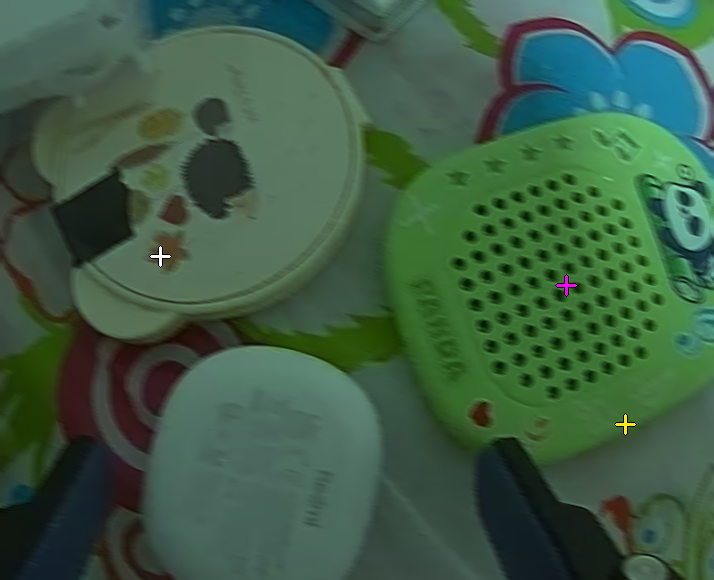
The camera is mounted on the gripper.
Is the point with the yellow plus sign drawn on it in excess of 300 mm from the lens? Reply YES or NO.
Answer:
NO.
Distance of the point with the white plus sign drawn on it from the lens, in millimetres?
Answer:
128
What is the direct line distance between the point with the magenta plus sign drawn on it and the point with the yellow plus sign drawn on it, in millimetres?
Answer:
33
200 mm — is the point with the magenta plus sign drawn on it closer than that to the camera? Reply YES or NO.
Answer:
YES.
